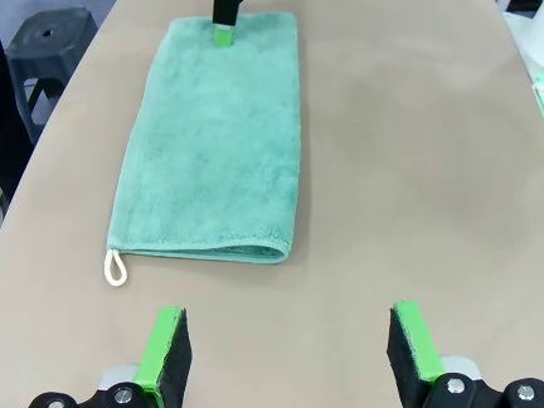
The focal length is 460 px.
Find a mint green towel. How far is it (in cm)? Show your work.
Pixel: (214, 141)
Edges: (130, 138), (300, 138)
Size in the image = 300 - 130 = 170 px
Physical size: about 17.8 cm
Distance = focal length * physical size / size in the image = 460 * 17.8 / 170 = 48.2 cm
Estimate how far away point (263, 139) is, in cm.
46.6
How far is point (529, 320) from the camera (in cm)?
37.5
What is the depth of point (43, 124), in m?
1.510
